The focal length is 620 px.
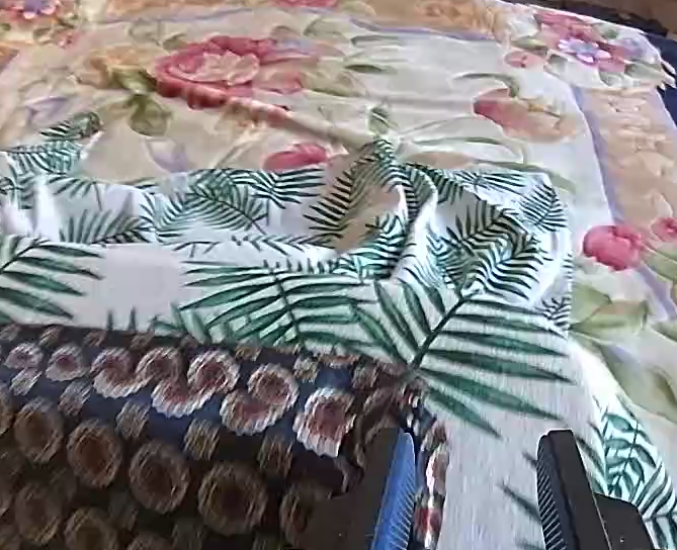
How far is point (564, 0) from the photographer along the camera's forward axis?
1542mm

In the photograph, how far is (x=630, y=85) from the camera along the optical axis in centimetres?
92.9

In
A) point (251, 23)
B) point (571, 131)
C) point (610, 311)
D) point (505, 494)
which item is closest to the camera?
point (505, 494)

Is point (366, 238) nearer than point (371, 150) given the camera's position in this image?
Yes

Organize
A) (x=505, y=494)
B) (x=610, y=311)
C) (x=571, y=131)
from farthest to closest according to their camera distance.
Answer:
(x=571, y=131) → (x=610, y=311) → (x=505, y=494)

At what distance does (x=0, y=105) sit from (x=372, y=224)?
69.7 centimetres

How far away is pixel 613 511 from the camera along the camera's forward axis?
0.084 meters

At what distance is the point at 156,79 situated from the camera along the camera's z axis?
3.023 feet

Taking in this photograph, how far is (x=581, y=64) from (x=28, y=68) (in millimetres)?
973

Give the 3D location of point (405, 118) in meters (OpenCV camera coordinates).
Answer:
(0.085, -0.210, 0.826)

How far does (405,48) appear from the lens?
971mm

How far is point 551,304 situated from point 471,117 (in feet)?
1.146

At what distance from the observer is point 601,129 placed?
0.820 m

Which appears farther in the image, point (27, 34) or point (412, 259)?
point (27, 34)

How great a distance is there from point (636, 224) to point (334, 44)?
566mm

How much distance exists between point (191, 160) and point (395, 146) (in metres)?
0.258

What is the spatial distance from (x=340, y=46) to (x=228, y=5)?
284 millimetres

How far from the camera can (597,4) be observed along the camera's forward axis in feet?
5.215

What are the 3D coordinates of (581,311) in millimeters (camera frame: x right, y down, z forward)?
(237, 36, 582)

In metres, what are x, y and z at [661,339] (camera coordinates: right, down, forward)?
(0.314, 0.063, 0.556)

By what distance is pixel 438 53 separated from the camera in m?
0.965

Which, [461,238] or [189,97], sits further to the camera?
[189,97]

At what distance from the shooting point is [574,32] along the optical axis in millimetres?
1052
